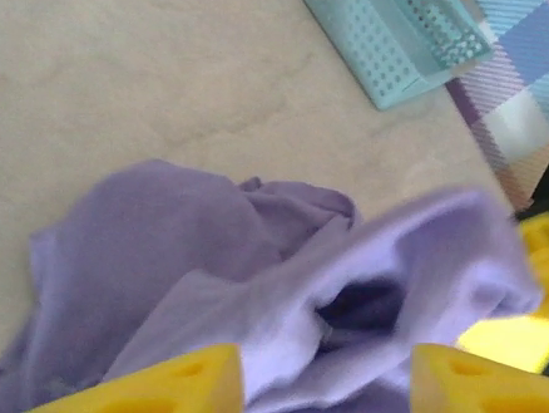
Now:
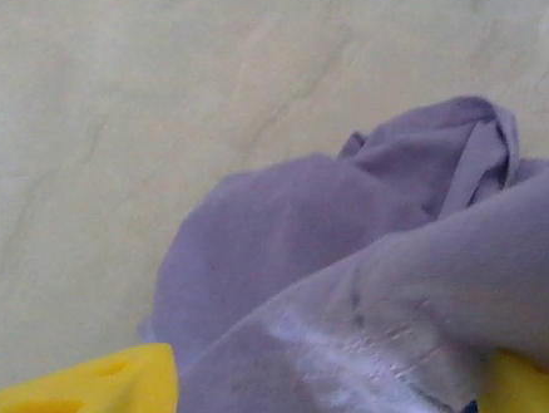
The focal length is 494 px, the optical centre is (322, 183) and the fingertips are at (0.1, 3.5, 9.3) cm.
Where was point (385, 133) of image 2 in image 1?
[277, 188]
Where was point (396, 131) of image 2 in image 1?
[285, 191]
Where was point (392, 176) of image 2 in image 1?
[269, 220]
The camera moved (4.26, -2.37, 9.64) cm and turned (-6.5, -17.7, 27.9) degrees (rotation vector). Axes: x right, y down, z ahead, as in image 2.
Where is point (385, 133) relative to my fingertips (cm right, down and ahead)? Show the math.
Same point in image 1: (277, 188)
Lens distortion: small
Corrected for the turn = (277, 188) rotated by (6.5, 17.7, -27.9) degrees = (420, 117)
Disparity in x = 420 − 385 = 35 px
Pixels from centre = 420 − 322 = 98 px
Depth = (focal length × move right − pixels from centre × move ahead) ÷ disparity = (494 × 4.26 − 98 × 9.64) ÷ 35 = (2104.44 − 944.72) ÷ 35 = 1159.72 ÷ 35 = 33.1 cm
Right of the camera = (x − centre x) × depth ÷ focal length = (385 − 322) × 33.1 ÷ 494 = 4.2 cm
Down from the camera = (y − centre y) × depth ÷ focal length = (133 − 183) × 33.1 ÷ 494 = -3.4 cm
From the fingertips = (right, down, depth) − fingertips = (4.2, -3.4, 33.1) − (0.1, 3.5, 9.3) = (4.1, -6.9, 23.8) cm
If I closed now, would that point be between the fingertips? no
